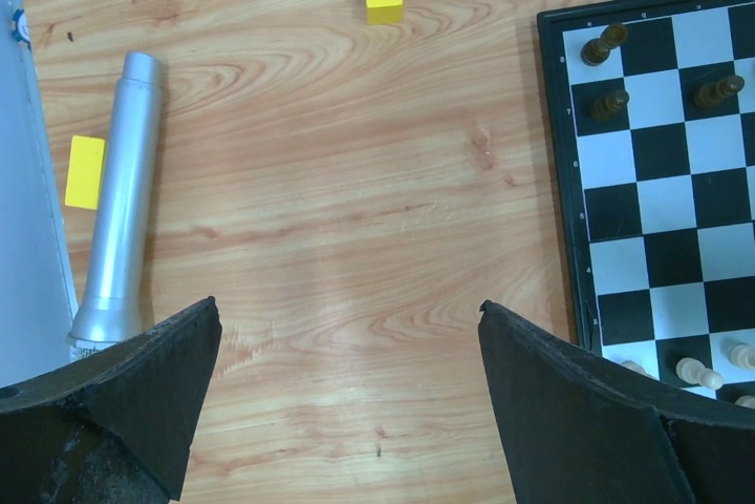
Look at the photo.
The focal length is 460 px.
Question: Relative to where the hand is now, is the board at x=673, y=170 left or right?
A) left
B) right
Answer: B)

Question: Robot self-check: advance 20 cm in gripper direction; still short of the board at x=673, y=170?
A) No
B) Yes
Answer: A)

